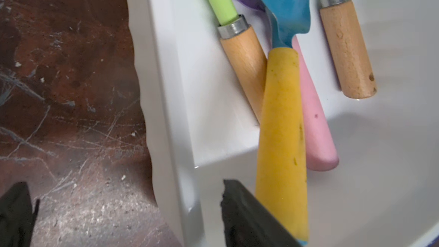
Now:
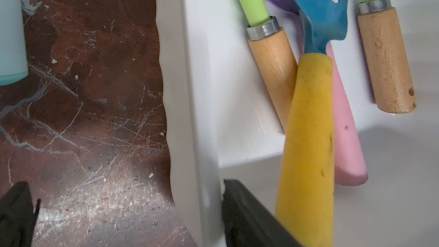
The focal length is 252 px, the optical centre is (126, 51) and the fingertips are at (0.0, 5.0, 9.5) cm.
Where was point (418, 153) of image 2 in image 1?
[381, 134]
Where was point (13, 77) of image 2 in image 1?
out of view
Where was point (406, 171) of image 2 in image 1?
[372, 153]
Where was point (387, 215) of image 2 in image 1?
[356, 196]
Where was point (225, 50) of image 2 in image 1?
[198, 49]
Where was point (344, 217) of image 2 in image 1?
[317, 202]
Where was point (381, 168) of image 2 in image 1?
[350, 152]
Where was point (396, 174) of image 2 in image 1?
[364, 156]
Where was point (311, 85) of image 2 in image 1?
[280, 78]
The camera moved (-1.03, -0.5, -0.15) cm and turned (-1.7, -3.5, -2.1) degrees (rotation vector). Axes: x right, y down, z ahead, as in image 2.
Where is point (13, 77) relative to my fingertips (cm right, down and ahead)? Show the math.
Same point in image 1: out of view, so can't triangulate
Depth: about 12.1 cm
Right of the camera = (x - centre x) * depth / focal length = (13 - 126) * 12.1 / 252 = -5.4 cm
Down from the camera = (y - centre y) * depth / focal length = (77 - 51) * 12.1 / 252 = 1.2 cm
From the fingertips = (right, down, depth) - fingertips = (-5.4, 1.2, 12.1) - (0.0, 5.0, 9.5) = (-5.4, -3.8, 2.6) cm
Is that point where the fingertips would close? no
